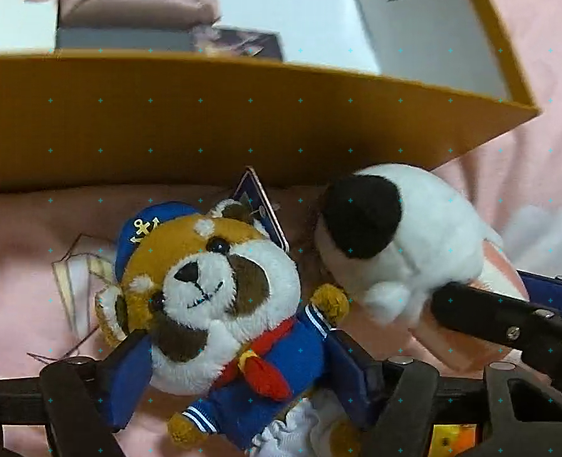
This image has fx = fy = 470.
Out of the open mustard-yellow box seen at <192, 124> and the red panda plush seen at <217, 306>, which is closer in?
The red panda plush.
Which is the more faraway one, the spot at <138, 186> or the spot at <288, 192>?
Farther: the spot at <288, 192>
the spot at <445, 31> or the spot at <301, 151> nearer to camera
Looks like the spot at <301, 151>.
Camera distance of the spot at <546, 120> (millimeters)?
287 millimetres or so.
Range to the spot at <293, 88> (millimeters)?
160 millimetres.
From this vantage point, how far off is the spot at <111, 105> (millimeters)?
I'd say 148 millimetres.
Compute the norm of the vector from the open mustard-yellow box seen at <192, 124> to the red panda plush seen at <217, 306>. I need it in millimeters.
Straight line: 74 millimetres.
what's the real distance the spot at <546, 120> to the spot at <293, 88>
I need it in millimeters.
Looks like 226 millimetres.
